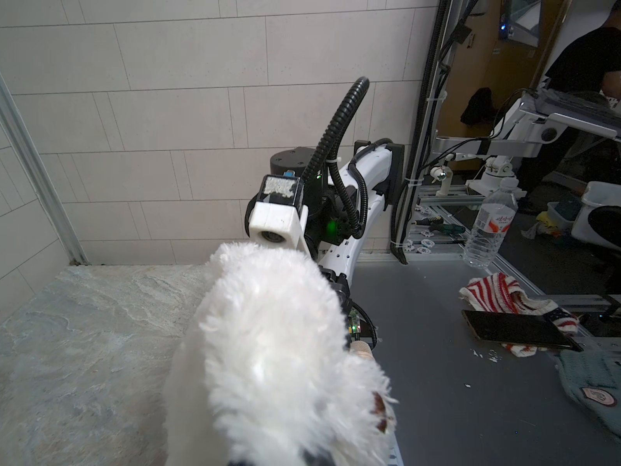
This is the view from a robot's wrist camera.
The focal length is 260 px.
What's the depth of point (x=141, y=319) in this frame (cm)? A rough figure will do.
around 56 cm
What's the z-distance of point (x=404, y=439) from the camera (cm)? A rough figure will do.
around 40 cm
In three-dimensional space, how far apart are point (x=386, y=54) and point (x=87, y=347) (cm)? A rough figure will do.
around 89 cm
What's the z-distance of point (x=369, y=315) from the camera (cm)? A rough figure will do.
around 61 cm
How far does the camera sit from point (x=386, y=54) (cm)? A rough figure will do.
around 63 cm
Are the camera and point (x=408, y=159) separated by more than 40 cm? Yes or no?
yes
